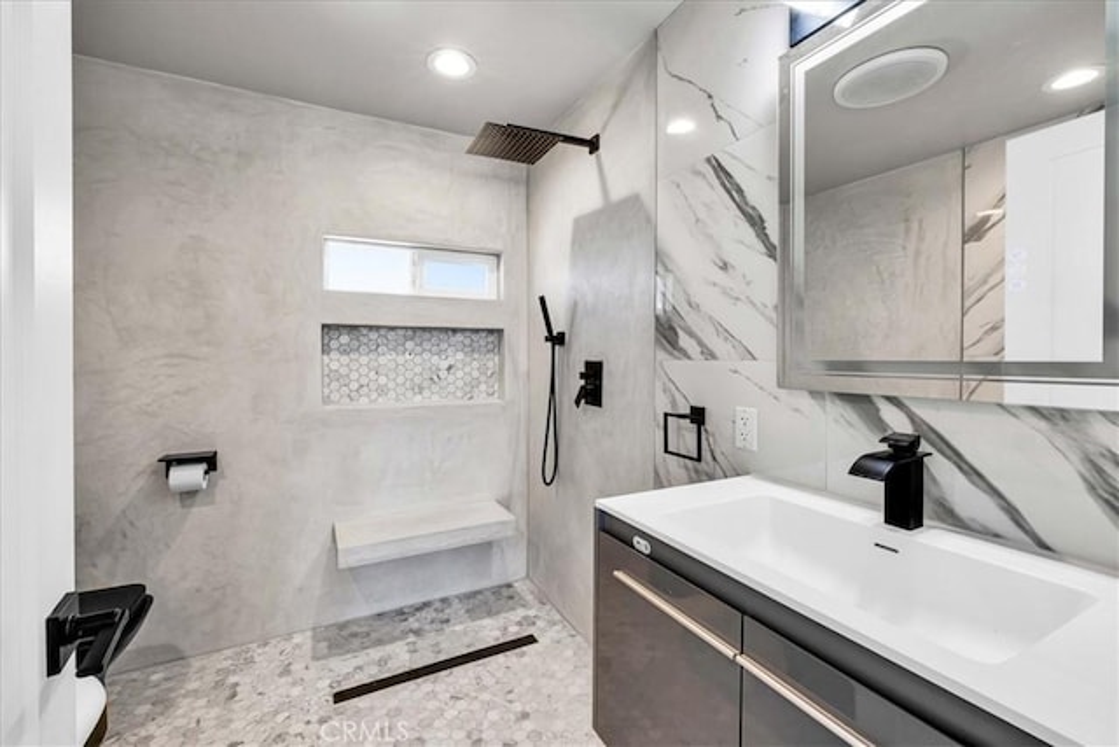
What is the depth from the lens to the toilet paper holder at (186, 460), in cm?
215.5
